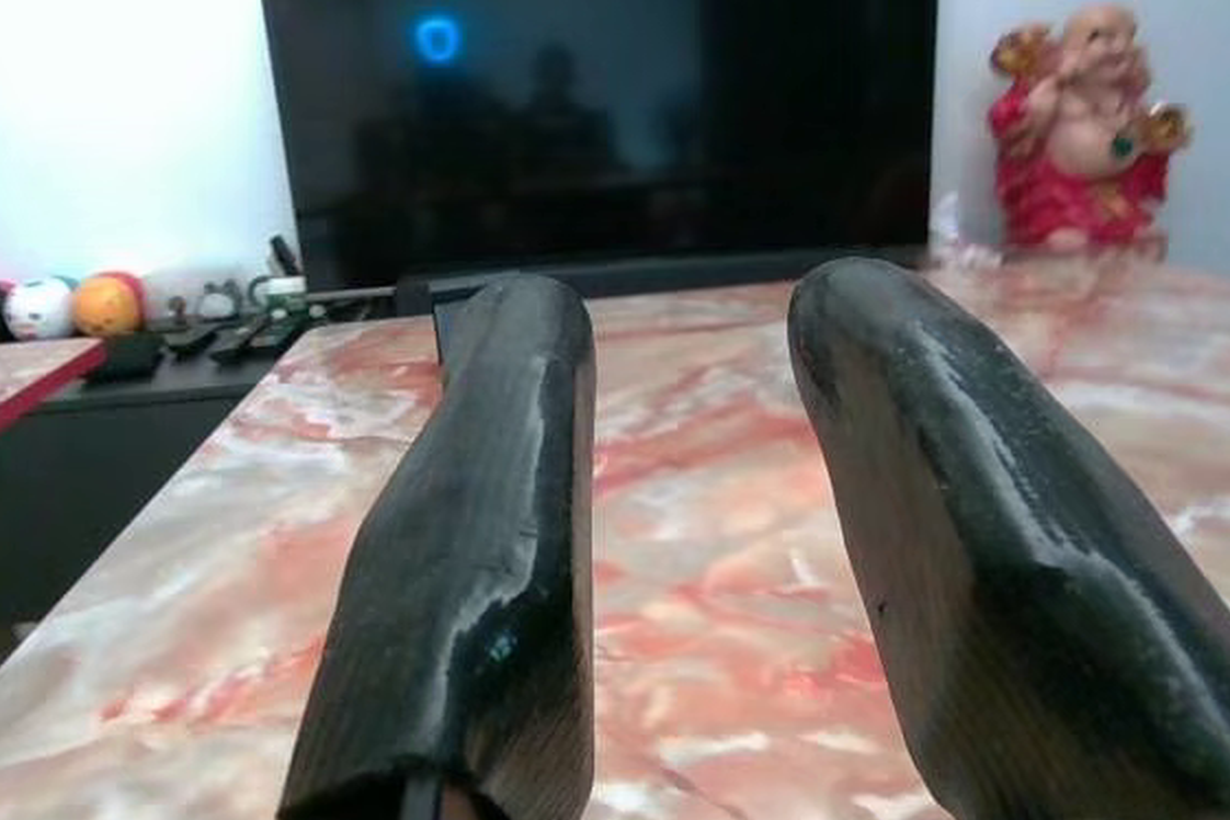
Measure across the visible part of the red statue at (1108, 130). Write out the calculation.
Actual size ≈ 31.2 cm
Endpoints: (989, 125), (1186, 134)
Size in pixels = sqrt((1186 - 989)^2 + (134 - 125)^2) = 197 px
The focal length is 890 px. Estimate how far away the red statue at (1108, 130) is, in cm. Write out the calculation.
Depth = focal length * actual size / size in pixels = 890 * 31.2 / 197 = 141.0 cm
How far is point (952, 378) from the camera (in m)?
0.07
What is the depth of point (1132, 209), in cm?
148.4
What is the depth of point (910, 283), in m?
0.09
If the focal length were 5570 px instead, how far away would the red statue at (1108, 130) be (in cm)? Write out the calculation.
Depth = focal length * actual size / size in pixels = 5570 * 31.2 / 197 = 882.2 cm
